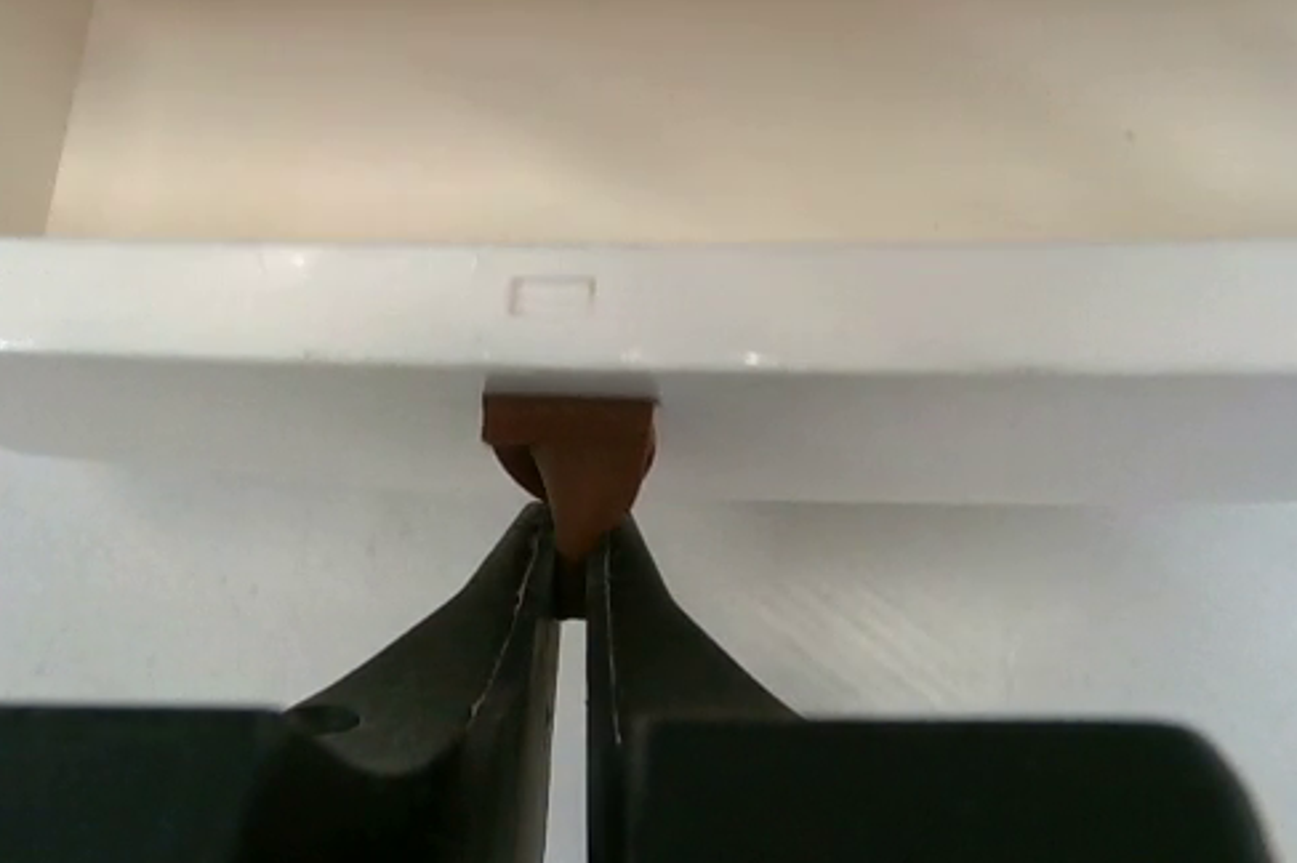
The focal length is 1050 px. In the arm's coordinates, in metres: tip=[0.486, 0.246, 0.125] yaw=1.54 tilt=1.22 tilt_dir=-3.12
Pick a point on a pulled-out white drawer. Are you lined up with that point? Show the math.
Pulled-out white drawer: pixel (960, 155)
Spot straight below the gripper: (577, 534)
Error right in the picture ≈ 0.065 m
Error up in the picture ≈ 0.074 m
Picture right, in the arm's axes = (cos(yaw), sin(yaw)) = (cos(1.54), sin(1.54)) = (0.031, 1.000)
Picture up, in the arm's axes = (-sin(yaw), cos(yaw)) = (-1.000, 0.031)
Move = error right · picture right + error up · picture up = 0.065 · (0.031, 1.000) + 0.074 · (-1.000, 0.031) = (-0.072, 0.067) m
Target = tip + move = (0.486, 0.246) + (-0.072, 0.067) = (0.414, 0.313) m
Distance to move = √((-0.072)² + 0.067²) = 0.098 m
Lined up (within 0.02 m)? 0.098 ≥ 0.02, so no
